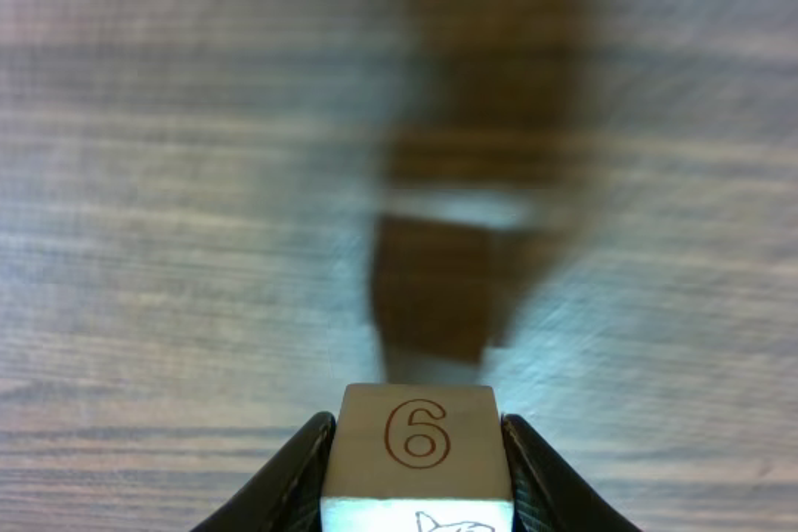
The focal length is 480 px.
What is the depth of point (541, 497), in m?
0.064
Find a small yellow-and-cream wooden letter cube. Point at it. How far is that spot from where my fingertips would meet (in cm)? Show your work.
Where the fingertips would meet: at (416, 440), depth ≈ 9.5 cm
Small yellow-and-cream wooden letter cube: at (415, 472), depth ≈ 8.0 cm
Forward = object depth - fingertip depth = 8.0 - 9.5 = -1.5 cm
Right of the fingertips ≈ 0.0 cm
Down from the fingertips ≈ 0.0 cm
Total distance = √(forward² + right² + down²) = √((-1.5)² + 0.0² + 0.0²) = 1.5 cm
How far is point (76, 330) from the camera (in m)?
0.124
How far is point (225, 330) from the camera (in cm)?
11.7
